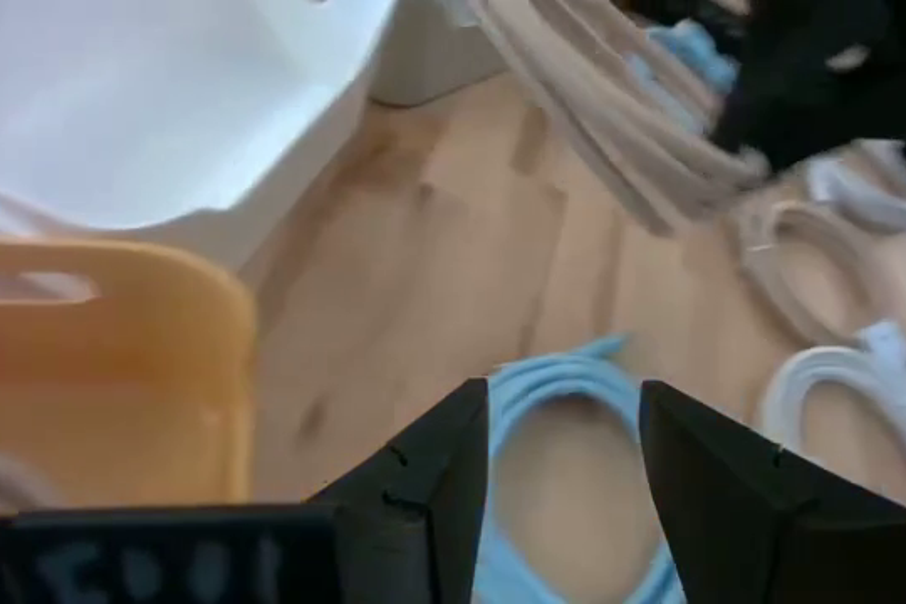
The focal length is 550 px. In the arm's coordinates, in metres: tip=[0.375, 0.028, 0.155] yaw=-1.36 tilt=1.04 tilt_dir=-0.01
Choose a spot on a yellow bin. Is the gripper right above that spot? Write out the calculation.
Yellow bin: at (114, 369)
Going straight down, the gripper lands at: (421, 561)
Offset right in the picture ≈ -0.127 m
Offset up in the picture ≈ 0.054 m
Picture right, in the arm's axes = (cos(yaw), sin(yaw)) = (cos(-1.36), sin(-1.36)) = (0.209, -0.978)
Picture up, in the arm's axes = (-sin(yaw), cos(yaw)) = (0.978, 0.209)
Move = offset right × picture right + offset up × picture up = -0.127 × (0.209, -0.978) + 0.054 × (0.978, 0.209) = (0.026, 0.135) m
Target = tip + move = (0.375, 0.028) + (0.026, 0.135) = (0.401, 0.163) m
Length of the move = √(0.026² + 0.135²) = 0.137 m
Lined up (within 0.02 m)? 0.137 ≥ 0.02, so no
